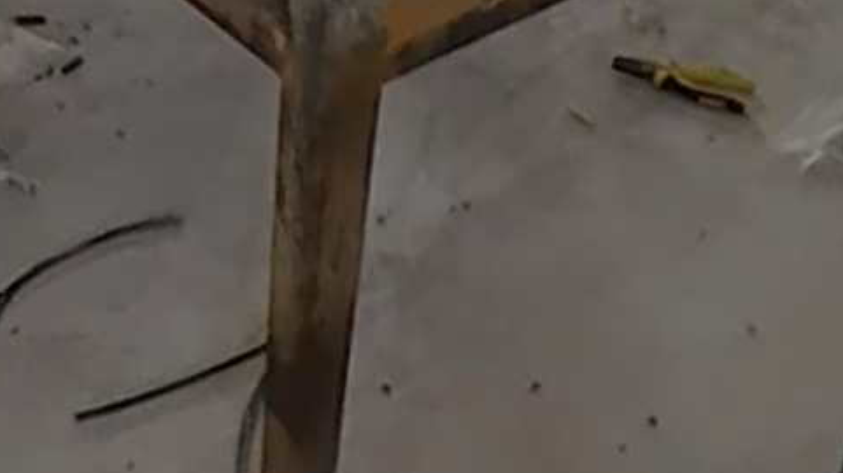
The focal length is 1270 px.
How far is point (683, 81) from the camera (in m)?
1.718
